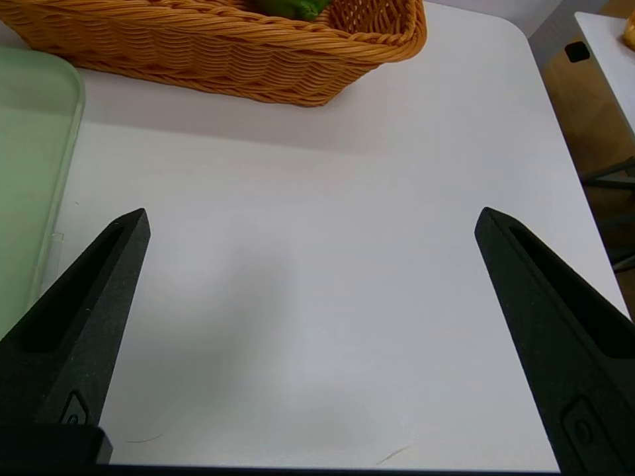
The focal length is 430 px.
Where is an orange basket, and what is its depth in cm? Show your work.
Location: (218, 53)
Edges: (50, 53), (418, 53)
Size in pixels = 418 - 50 = 368 px
Actual size ≈ 24.5 cm
Depth = focal length · actual size / size in pixels = 430 · 24.5 / 368 = 28.6 cm
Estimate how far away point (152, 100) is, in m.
0.32
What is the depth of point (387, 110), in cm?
36.2
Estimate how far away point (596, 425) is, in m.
0.07
